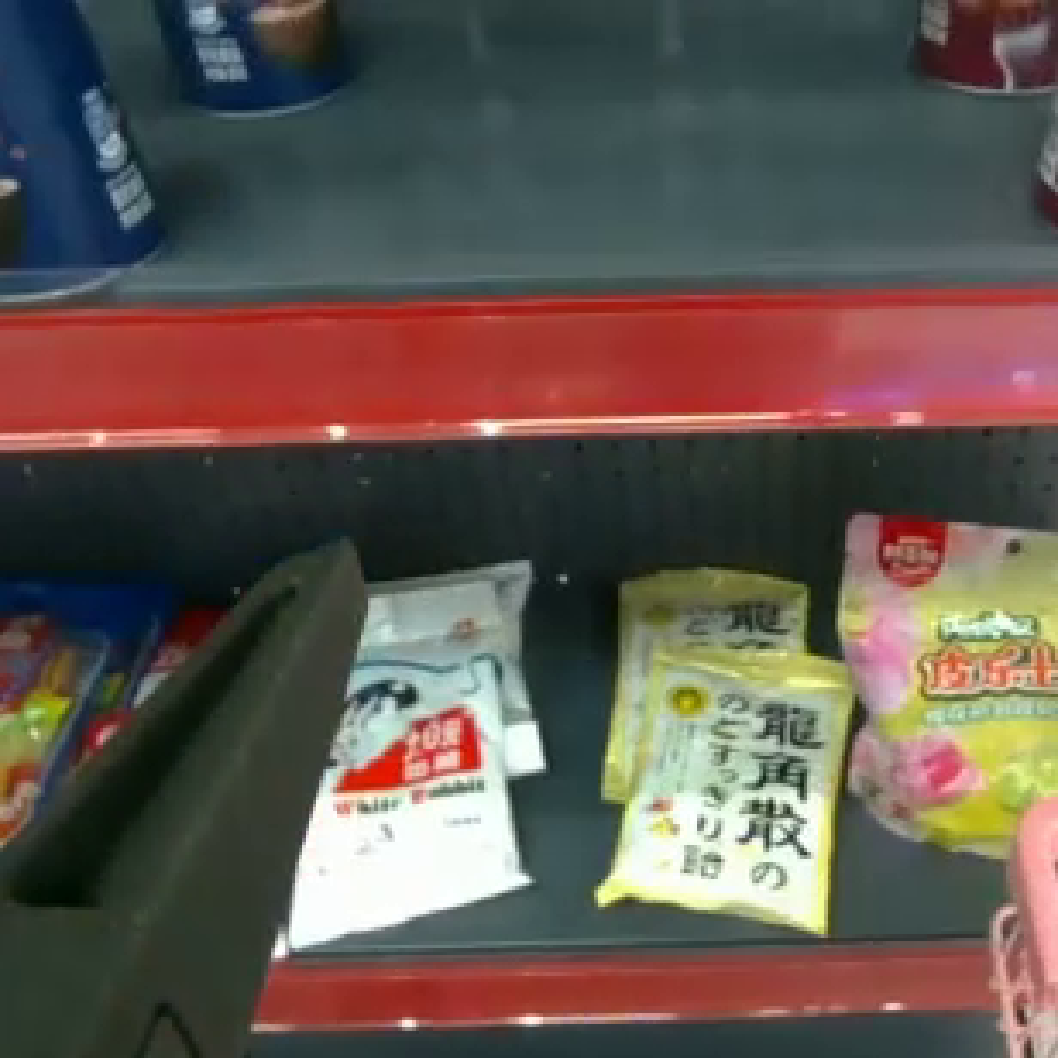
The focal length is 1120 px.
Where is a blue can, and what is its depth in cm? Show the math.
Location: (262, 56)
Edge pixels: (173, 58), (345, 58)
Span in pixels = 345 - 173 = 172 px
Real span: about 6.2 cm
Distance = focal length * real span / span in pixels = 1120 * 6.2 / 172 = 40.4 cm
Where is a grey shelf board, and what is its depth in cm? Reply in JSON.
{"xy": [582, 149], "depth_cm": 40.3}
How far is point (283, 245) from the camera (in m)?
0.354
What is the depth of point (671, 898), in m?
0.651
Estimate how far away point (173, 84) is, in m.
0.449
